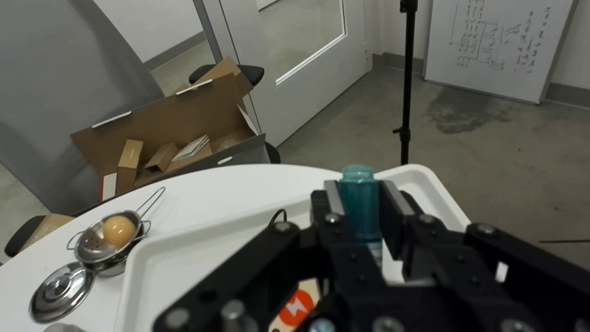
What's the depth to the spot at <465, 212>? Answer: Somewhere near 137.0 cm.
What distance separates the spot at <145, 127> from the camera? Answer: That's 87.6 cm.
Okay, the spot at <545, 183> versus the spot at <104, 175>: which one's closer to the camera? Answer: It looks like the spot at <104, 175> is nearer.
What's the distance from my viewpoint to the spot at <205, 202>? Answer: It's about 58.4 cm away.
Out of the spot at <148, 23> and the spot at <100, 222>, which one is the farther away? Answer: The spot at <148, 23> is the farther one.
